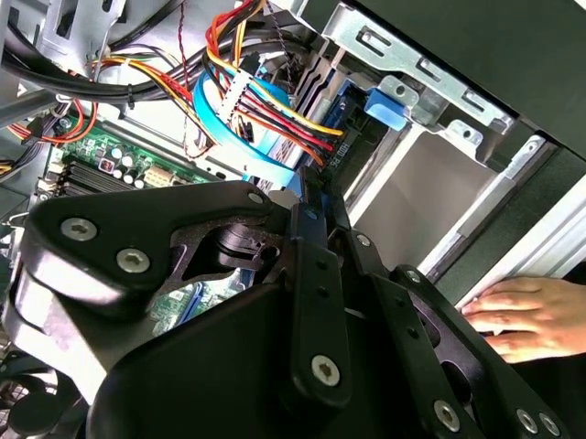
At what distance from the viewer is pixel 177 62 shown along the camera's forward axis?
25.4 cm

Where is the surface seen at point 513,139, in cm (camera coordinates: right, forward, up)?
(8.9, 14.5, 3.2)

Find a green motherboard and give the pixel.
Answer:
(101, 165)

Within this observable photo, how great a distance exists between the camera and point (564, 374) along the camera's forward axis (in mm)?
519

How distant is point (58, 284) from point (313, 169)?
0.365ft

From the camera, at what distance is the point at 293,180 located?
16.1 centimetres

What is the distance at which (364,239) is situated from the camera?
0.128 meters

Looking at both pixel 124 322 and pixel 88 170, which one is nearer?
pixel 124 322

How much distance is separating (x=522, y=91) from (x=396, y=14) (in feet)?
0.183

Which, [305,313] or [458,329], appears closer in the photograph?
[305,313]

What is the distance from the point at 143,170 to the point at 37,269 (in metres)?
0.252

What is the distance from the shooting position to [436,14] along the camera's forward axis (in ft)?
0.387

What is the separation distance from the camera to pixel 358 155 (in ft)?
0.527

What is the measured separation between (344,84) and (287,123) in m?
0.031

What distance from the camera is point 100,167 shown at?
29.2 centimetres

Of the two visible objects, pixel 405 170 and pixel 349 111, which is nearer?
pixel 349 111

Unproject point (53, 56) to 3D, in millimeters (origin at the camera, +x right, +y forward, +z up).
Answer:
(-145, 218, 99)

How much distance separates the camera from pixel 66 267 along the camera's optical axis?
0.212ft
